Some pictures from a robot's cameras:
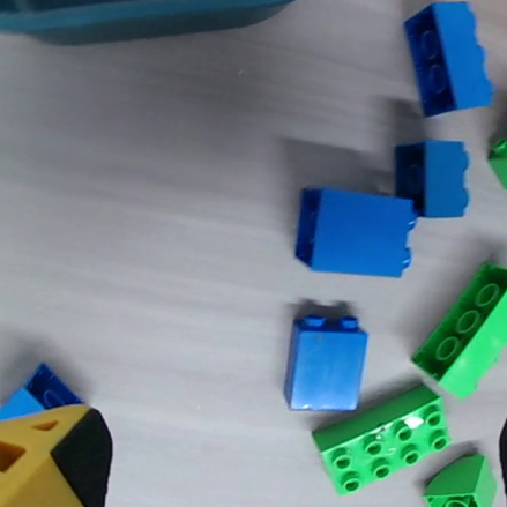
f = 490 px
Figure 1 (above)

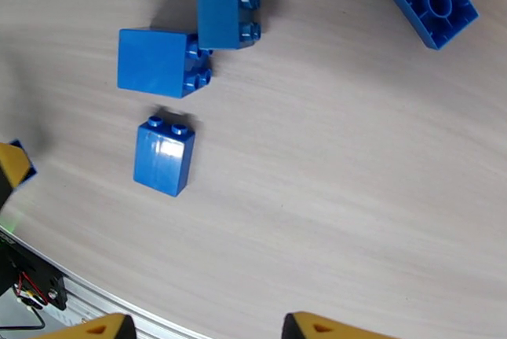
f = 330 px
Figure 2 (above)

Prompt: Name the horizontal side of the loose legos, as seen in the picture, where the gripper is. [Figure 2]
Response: right

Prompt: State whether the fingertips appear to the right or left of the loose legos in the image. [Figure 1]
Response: left

